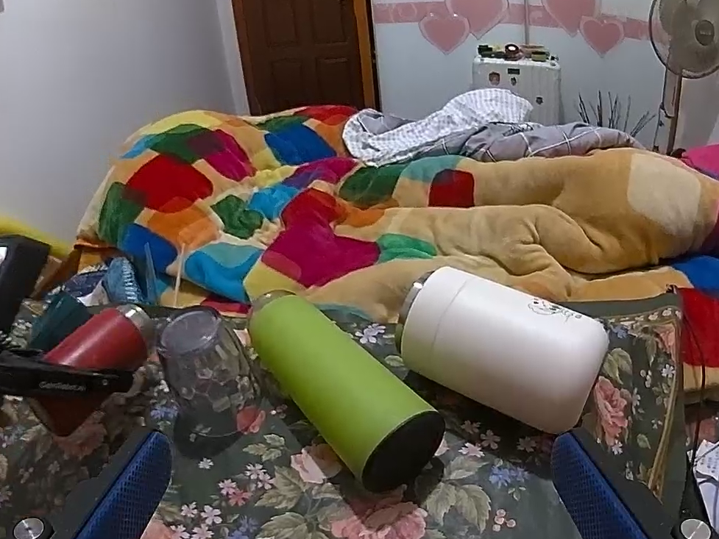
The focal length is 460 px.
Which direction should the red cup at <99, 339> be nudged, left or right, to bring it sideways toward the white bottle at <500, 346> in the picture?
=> Right
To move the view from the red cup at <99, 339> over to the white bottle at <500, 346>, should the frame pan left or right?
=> Right
